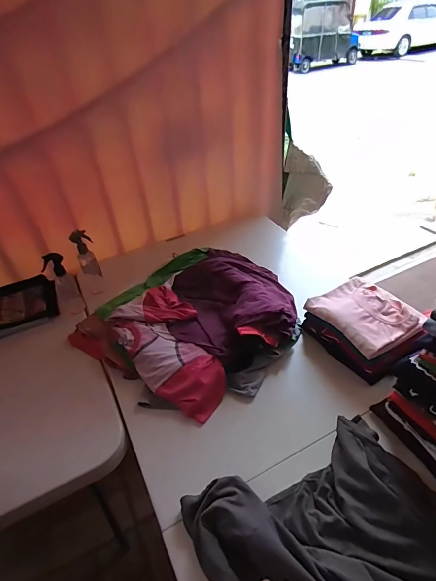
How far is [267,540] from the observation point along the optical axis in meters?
0.521

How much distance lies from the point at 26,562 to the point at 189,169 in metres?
1.426

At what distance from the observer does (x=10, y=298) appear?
1.031 m

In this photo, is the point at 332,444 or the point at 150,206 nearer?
the point at 332,444

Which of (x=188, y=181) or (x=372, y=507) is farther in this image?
(x=188, y=181)

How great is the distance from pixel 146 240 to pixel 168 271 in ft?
0.794

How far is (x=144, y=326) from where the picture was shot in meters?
0.901

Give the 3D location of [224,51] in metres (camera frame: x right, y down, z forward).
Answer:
(0.020, -0.708, 1.065)

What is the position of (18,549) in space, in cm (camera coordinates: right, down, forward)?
(-65.8, 85.7, 112.5)

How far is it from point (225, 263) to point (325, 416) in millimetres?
533

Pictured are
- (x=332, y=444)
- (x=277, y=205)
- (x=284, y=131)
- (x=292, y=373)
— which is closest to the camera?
(x=332, y=444)

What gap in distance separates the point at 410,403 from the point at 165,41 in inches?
41.86

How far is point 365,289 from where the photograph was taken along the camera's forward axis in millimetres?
885

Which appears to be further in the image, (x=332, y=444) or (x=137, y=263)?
(x=137, y=263)

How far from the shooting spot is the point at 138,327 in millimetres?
892

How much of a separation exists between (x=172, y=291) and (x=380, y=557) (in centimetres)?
75.1

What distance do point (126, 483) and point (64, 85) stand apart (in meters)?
1.467

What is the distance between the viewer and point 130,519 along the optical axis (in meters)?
1.385

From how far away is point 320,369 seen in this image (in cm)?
86.1

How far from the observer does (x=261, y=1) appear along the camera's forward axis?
105.9 cm

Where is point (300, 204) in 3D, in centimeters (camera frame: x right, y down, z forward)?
(38.1, -39.4, 160.3)

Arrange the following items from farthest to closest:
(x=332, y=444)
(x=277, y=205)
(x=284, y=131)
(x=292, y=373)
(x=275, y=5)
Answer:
(x=277, y=205), (x=284, y=131), (x=275, y=5), (x=292, y=373), (x=332, y=444)

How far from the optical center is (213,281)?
1.030 metres
